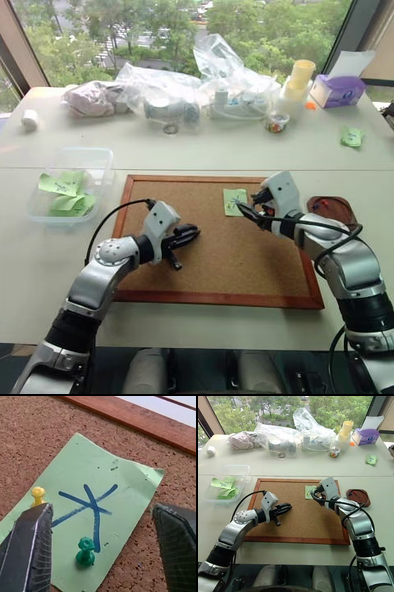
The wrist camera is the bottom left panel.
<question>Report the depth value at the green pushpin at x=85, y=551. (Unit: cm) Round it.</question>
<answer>The green pushpin at x=85, y=551 sits about 12 centimetres away.</answer>
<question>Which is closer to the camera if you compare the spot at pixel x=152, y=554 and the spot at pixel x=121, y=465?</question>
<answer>The spot at pixel x=152, y=554.</answer>
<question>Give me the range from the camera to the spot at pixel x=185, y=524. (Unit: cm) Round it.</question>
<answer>About 8 centimetres from the camera.</answer>
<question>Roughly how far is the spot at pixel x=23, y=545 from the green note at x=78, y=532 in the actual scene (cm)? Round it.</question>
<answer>Around 6 centimetres, point to point.</answer>
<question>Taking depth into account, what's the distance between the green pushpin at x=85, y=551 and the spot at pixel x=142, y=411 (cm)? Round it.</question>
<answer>Roughly 10 centimetres.</answer>
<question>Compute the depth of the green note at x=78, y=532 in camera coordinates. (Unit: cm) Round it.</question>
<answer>The camera is 13 centimetres from the green note at x=78, y=532.</answer>
